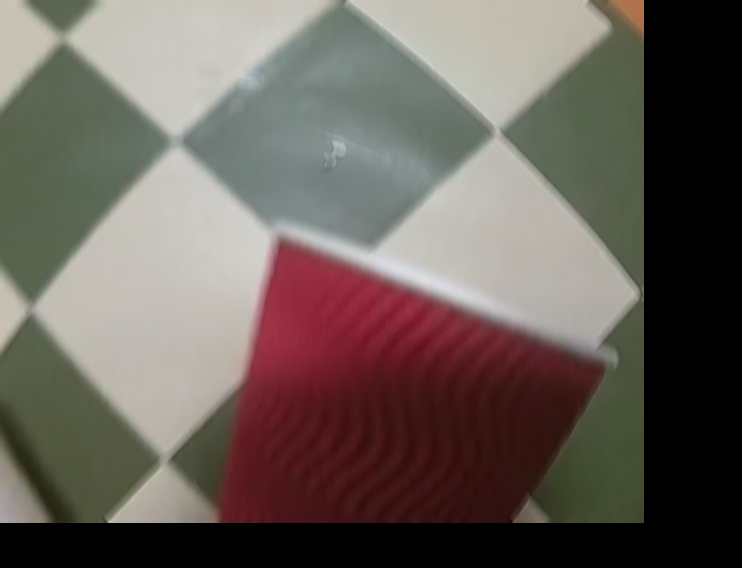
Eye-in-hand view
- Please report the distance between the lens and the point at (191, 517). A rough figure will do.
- 0.18 meters
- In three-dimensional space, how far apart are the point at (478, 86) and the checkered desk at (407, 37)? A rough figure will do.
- 0.03 meters
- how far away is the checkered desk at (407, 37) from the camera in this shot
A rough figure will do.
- 0.19 meters
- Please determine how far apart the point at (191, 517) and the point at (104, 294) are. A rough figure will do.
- 0.09 meters
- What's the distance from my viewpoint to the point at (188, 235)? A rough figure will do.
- 0.19 meters
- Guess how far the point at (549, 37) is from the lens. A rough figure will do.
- 0.19 meters
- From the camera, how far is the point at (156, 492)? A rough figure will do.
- 0.18 meters
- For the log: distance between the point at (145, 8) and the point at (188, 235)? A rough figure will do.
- 0.10 meters
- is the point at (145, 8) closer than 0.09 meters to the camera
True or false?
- false
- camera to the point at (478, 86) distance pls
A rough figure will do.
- 0.19 meters
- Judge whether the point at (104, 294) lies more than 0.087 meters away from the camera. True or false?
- true
